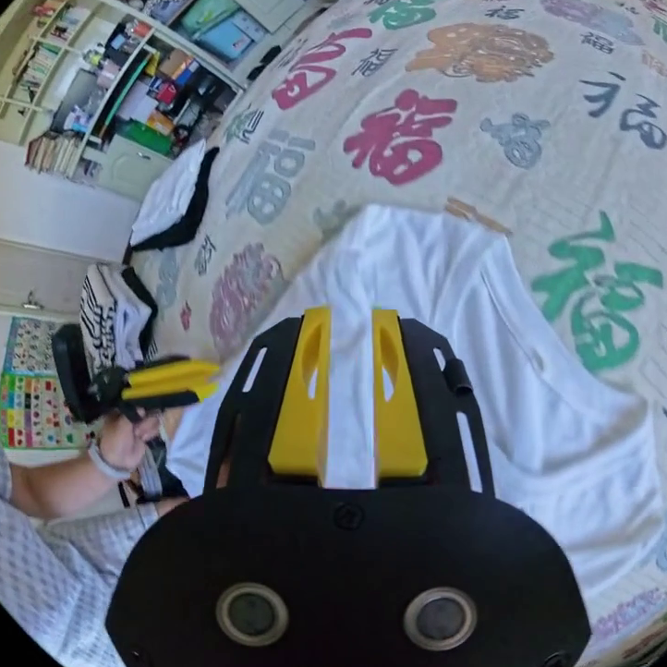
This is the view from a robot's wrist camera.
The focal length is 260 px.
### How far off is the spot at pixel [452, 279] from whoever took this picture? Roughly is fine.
20 cm

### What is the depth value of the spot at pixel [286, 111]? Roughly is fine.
35 cm

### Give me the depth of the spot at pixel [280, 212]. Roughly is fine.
33 cm

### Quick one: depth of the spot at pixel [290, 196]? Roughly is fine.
32 cm

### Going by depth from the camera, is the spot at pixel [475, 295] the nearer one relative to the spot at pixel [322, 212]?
yep

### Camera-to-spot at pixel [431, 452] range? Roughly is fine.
6 cm

